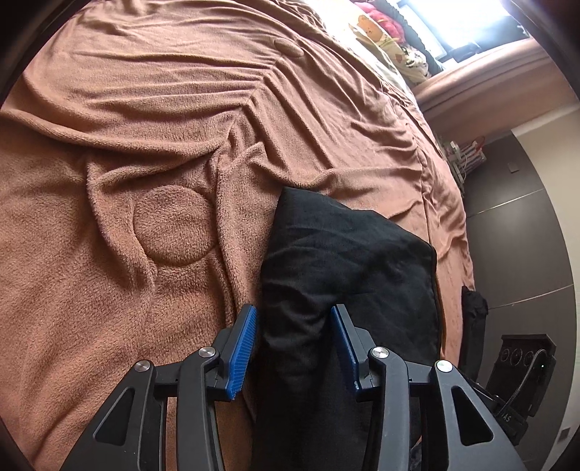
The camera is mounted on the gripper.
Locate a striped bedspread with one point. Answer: No striped bedspread in this image.
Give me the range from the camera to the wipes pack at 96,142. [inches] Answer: Not visible.
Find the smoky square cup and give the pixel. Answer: Not in frame.
